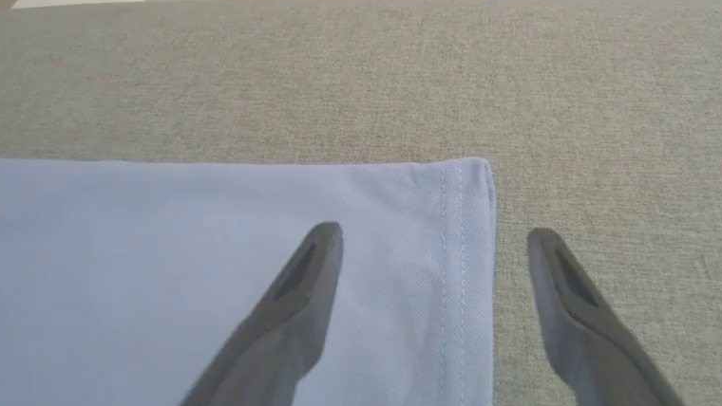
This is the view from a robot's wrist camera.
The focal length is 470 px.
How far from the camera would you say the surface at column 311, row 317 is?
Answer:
3.3 in
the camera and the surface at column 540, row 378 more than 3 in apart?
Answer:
yep
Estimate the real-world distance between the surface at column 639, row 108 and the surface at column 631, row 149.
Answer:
1.0 in
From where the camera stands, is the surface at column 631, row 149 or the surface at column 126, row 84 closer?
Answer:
the surface at column 631, row 149
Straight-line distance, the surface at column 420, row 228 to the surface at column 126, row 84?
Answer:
6.9 in
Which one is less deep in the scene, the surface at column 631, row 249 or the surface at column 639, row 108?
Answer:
the surface at column 631, row 249
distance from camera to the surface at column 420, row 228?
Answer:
6.9 in
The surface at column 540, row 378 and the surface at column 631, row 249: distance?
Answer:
2.3 in
